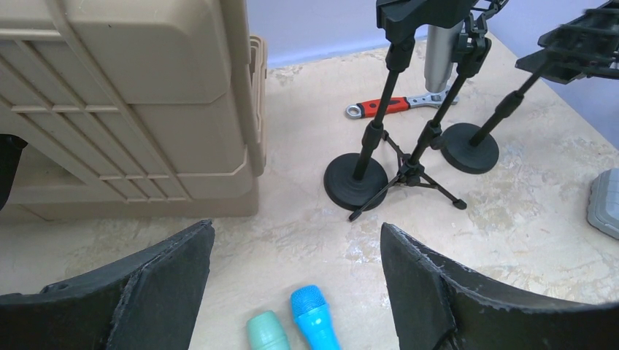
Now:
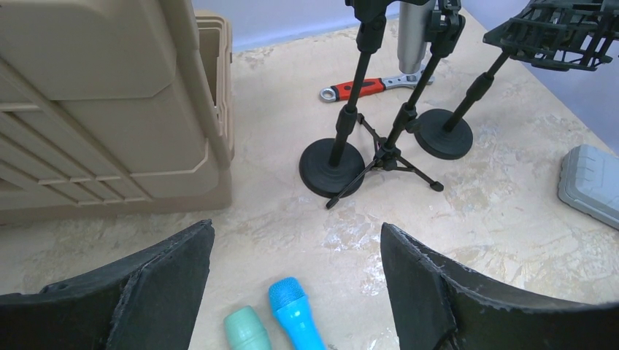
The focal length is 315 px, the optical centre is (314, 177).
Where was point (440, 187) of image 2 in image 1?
[463, 205]
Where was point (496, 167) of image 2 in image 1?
[521, 188]
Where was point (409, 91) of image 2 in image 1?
[434, 110]
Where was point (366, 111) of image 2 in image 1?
[391, 128]
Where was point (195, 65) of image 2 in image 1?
[246, 77]
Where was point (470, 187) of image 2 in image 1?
[494, 206]
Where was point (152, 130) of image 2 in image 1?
[203, 133]
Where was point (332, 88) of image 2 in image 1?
[358, 105]
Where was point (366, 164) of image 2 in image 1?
[390, 179]
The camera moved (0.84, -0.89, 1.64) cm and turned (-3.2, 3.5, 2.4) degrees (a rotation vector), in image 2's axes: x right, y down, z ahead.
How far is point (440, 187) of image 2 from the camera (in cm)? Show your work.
Match in image 1: (463, 205)
Lens distortion: small
With the camera's turn undone = (463, 205) rotated by (3.2, -3.5, -2.4) degrees = (440, 181)
Parallax in y = 181 − 187 = -6 px, too small to triangulate
Depth by eye ≈ 51.9 cm
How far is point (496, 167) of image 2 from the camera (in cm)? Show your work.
Match in image 1: (521, 188)
Lens distortion: small
With the camera's turn undone = (521, 188) rotated by (3.2, -3.5, -2.4) degrees = (494, 162)
Parallax in y = 162 − 167 = -5 px, too small to triangulate
Depth by eye ≈ 56.6 cm
